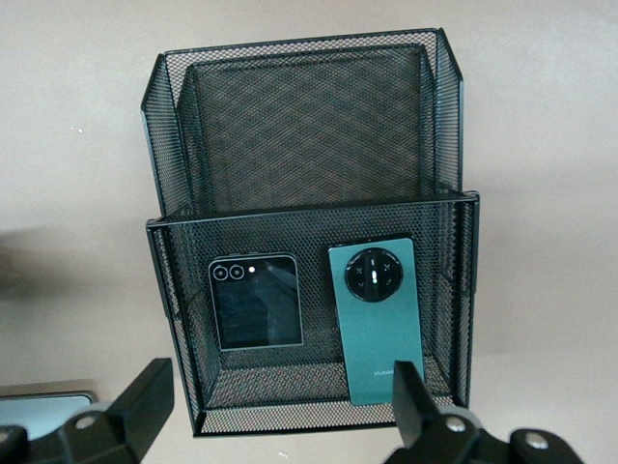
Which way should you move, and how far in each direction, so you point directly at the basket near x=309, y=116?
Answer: 1.1 centimetres right, 15.7 centimetres up.
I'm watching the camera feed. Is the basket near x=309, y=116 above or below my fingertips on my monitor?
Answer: Above.
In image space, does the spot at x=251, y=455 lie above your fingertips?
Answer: No.
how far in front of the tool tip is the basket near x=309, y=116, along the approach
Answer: 25.7 centimetres.
